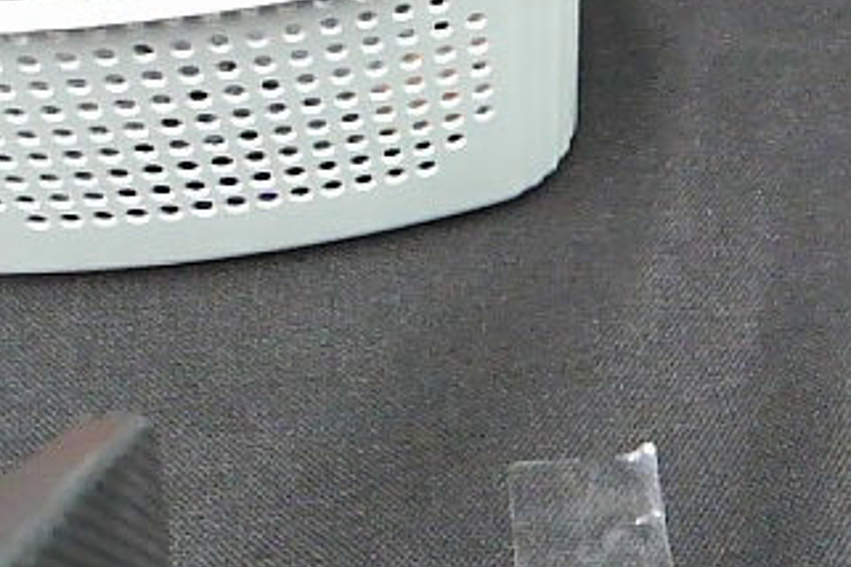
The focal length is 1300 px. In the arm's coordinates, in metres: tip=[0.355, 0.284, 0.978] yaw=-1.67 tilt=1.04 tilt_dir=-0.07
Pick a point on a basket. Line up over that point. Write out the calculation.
Basket: pixel (372, 88)
Where the gripper would land: below the image
Gap right in the image ≈ -0.056 m
Gap up in the image ≈ 0.206 m
Image right, in the arm's axes = (cos(yaw), sin(yaw)) = (cos(-1.67), sin(-1.67)) = (-0.099, -0.995)
Image up, in the arm's axes = (-sin(yaw), cos(yaw)) = (0.995, -0.099)
Move = gap right × image right + gap up × image up = -0.056 × (-0.099, -0.995) + 0.206 × (0.995, -0.099) = (0.211, 0.035) m
Target = tip + move = (0.355, 0.284) + (0.211, 0.035) = (0.566, 0.319) m
Length of the move = √(0.211² + 0.035²) = 0.214 m
Lined up before the move (within 0.02 m)? 0.214 ≥ 0.02, so no
